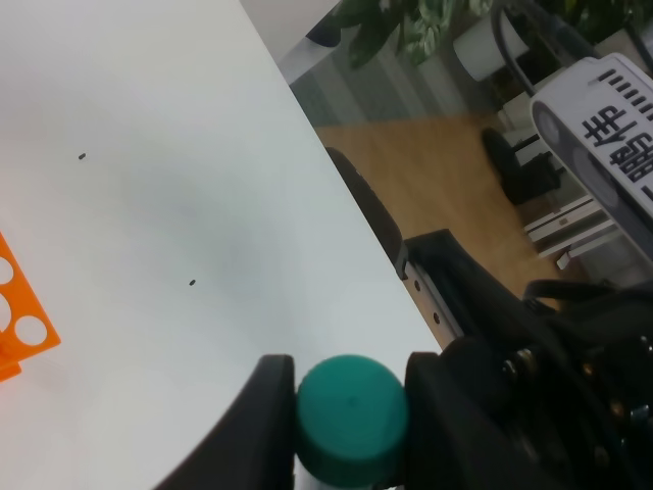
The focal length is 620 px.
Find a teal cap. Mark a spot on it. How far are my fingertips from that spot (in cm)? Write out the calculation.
Where the fingertips would meet: pixel (349, 399), depth ≈ 12.4 cm
Teal cap: pixel (352, 407), depth ≈ 10.9 cm
Forward = object depth − fingertip depth = 10.9 − 12.4 = -1.5 cm
Right of the fingertips ≈ 0.0 cm
Down from the fingertips ≈ -0.2 cm
Distance = √(forward² + right² + down²) = √((-1.5)² + 0.0² + (-0.2)²) = 1.5 cm
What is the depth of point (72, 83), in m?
0.50
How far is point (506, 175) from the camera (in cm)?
432.3
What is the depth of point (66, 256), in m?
0.42
